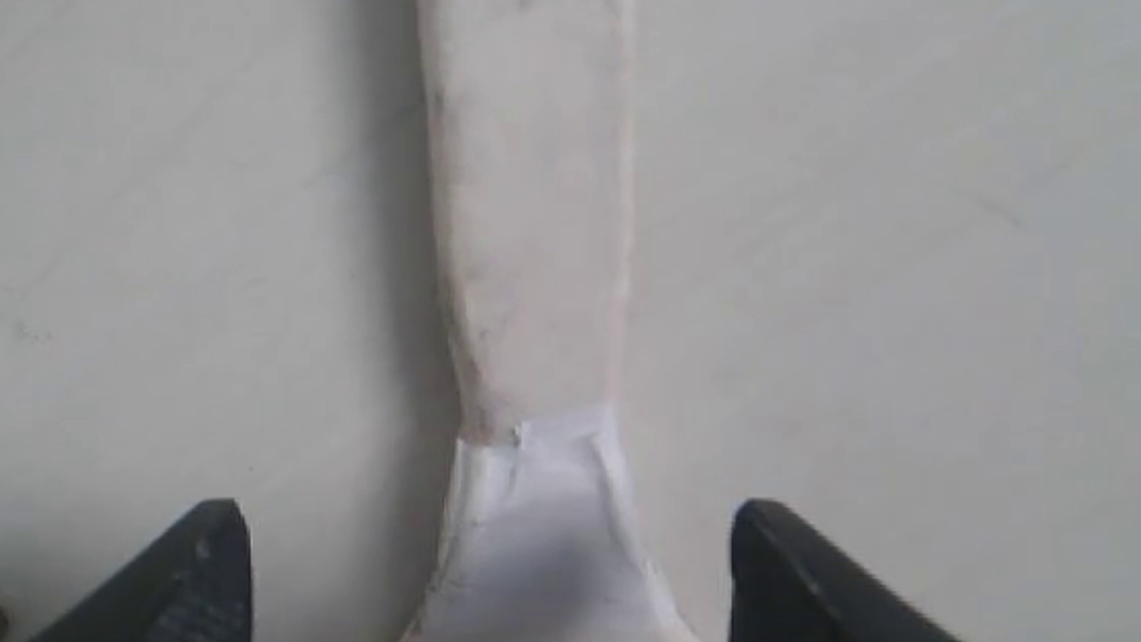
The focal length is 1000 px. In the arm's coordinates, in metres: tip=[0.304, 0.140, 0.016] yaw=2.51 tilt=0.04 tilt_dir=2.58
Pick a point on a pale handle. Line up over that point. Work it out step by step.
Pale handle: at (520, 212)
Spot straight below the gripper: (490, 492)
Gap right in the picture ≈ 0.003 m
Gap up in the picture ≈ 0.040 m
Picture right, in the arm's axes = (cos(yaw), sin(yaw)) = (cos(2.51), sin(2.51)) = (-0.807, 0.590)
Picture up, in the arm's axes = (-sin(yaw), cos(yaw)) = (-0.590, -0.807)
Move = gap right × picture right + gap up × picture up = 0.003 × (-0.807, 0.590) + 0.040 × (-0.590, -0.807) = (-0.026, -0.031) m
Target = tip + move = (0.304, 0.140) + (-0.026, -0.031) = (0.278, 0.109) m
Distance to move = √((-0.026)² + (-0.031)²) = 0.040 m
Lined up before moving (within 0.02 m)? 0.040 ≥ 0.02, so no
